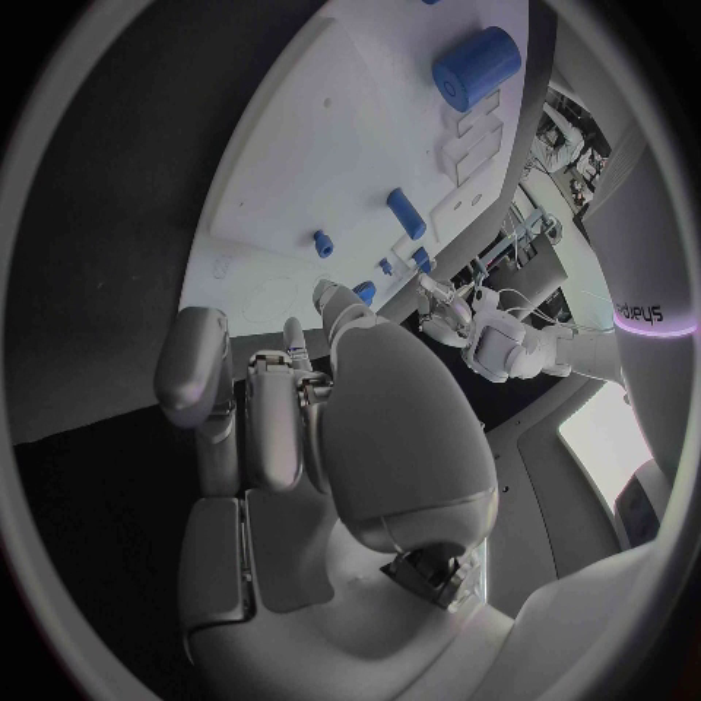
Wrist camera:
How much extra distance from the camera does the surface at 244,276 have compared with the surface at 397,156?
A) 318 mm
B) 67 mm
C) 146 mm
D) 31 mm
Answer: D)
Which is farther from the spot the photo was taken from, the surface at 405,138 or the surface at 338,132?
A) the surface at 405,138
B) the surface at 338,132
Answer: A)
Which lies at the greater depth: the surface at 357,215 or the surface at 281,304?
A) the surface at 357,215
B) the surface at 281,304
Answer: B)
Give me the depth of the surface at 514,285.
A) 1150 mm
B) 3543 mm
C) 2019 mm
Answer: A)
